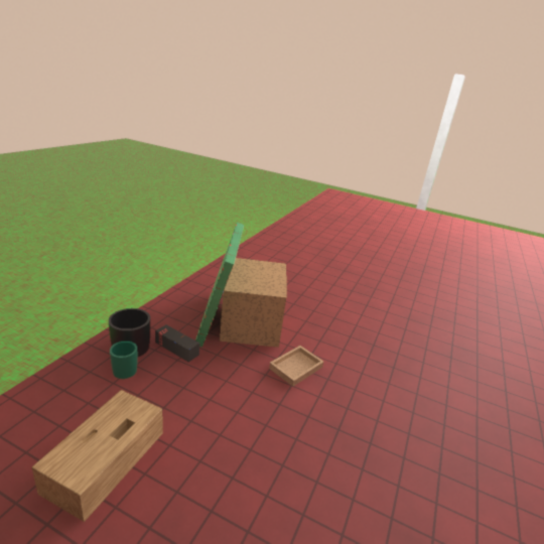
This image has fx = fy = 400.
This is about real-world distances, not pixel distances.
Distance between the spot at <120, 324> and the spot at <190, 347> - 0.11 m
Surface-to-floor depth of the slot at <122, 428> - 0.02 m
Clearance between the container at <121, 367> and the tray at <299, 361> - 0.19 m
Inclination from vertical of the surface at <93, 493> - 0 deg
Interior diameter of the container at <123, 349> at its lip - 0.03 m
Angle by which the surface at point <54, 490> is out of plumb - 0 deg
